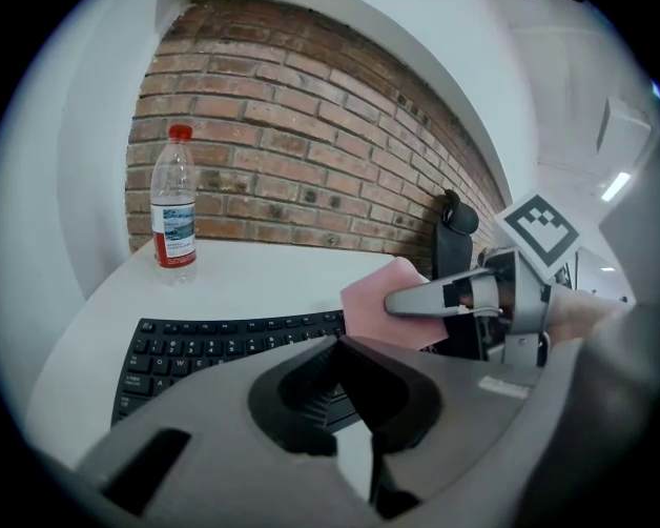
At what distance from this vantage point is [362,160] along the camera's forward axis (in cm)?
42.0

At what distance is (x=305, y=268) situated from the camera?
0.357 m

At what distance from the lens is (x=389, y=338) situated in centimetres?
15.2

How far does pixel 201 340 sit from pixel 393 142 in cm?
65.3

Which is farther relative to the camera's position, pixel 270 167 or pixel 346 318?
pixel 270 167

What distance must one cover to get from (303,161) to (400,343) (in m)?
0.435

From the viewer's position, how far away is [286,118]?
298mm

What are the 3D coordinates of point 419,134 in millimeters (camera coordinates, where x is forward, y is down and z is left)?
(438, -481, -331)

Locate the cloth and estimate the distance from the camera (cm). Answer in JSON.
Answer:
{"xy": [377, 304], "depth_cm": 17.2}

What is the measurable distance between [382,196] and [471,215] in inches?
20.16

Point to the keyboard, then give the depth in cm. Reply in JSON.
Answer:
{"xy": [205, 346], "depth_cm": 11.6}

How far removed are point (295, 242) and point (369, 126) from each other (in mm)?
417

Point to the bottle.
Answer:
[174, 199]

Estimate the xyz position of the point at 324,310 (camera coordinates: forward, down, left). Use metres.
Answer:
(0.246, 0.074, 0.009)

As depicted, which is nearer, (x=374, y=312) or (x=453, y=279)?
(x=453, y=279)

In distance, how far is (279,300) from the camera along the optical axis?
0.242 m

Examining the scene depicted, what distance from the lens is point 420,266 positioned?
794 millimetres

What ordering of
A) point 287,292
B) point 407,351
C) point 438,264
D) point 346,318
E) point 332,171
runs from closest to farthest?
point 407,351 < point 346,318 < point 287,292 < point 332,171 < point 438,264

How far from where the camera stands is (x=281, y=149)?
13.08 inches

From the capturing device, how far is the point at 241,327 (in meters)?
0.149
